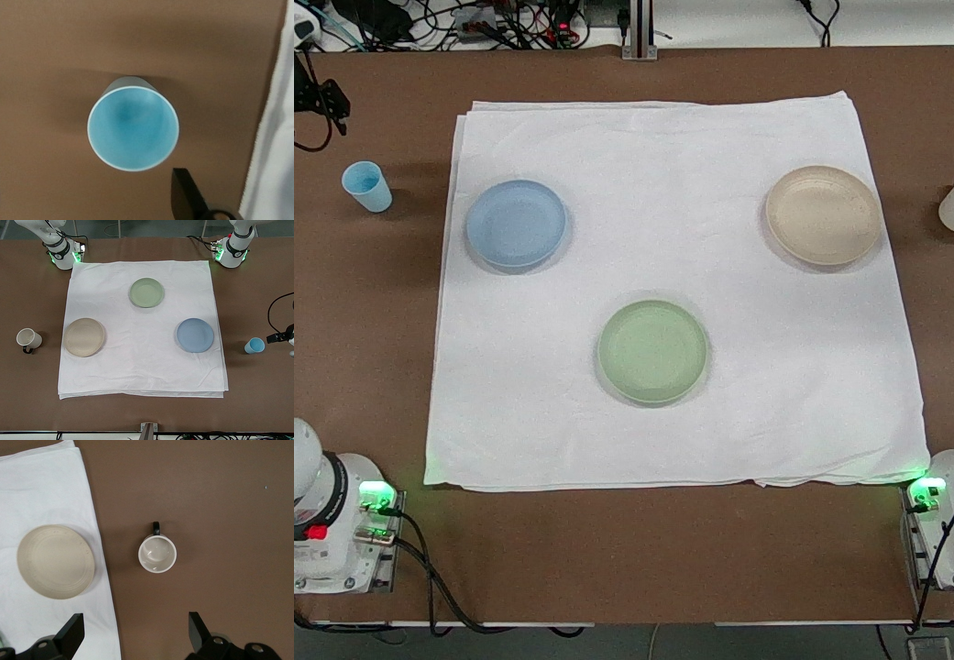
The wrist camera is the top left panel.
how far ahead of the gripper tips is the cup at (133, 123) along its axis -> 16.4 cm
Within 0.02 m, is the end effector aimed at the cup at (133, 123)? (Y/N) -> N
